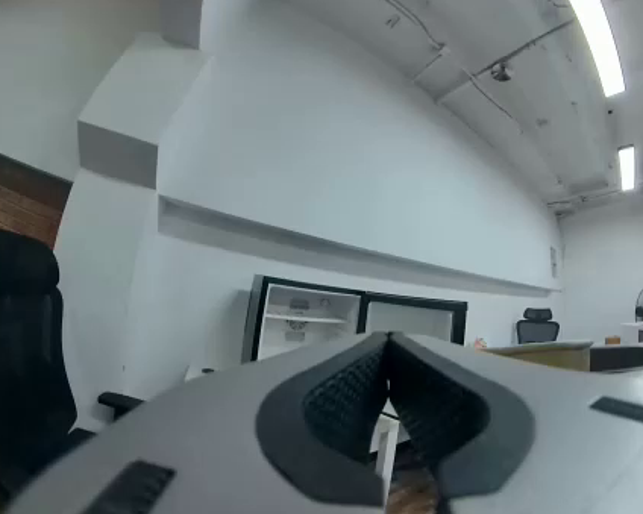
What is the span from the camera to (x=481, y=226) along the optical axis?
1823 millimetres

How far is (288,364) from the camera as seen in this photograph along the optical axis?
0.286ft

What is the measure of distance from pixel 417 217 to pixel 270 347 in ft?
4.044

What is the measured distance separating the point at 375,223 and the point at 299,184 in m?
0.514

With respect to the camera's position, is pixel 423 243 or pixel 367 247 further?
pixel 423 243

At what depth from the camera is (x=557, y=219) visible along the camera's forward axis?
2.973 metres

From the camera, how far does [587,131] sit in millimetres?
1332

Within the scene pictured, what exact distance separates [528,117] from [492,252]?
5.660 ft

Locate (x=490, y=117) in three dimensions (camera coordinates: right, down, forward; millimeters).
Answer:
(1726, -1468, 1690)

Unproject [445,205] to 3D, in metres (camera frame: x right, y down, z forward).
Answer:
(0.992, -0.409, 1.635)

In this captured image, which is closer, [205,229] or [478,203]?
[205,229]

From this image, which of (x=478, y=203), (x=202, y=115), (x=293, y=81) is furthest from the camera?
(x=478, y=203)

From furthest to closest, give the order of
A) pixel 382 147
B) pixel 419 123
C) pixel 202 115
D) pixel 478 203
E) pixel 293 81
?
pixel 478 203 > pixel 419 123 > pixel 382 147 > pixel 293 81 > pixel 202 115

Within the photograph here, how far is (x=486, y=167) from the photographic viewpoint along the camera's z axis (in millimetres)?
1975

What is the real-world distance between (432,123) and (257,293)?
1.969 metres

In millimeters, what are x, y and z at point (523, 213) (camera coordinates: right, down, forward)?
(2682, -528, 2260)

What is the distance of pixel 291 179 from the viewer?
3.902ft

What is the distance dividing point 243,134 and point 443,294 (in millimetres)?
1880

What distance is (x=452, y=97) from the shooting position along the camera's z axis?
165.8 centimetres

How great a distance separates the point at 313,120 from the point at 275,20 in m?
0.897

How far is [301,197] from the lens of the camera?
1.204m

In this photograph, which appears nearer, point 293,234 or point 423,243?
point 293,234

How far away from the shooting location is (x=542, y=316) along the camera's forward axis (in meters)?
1.958
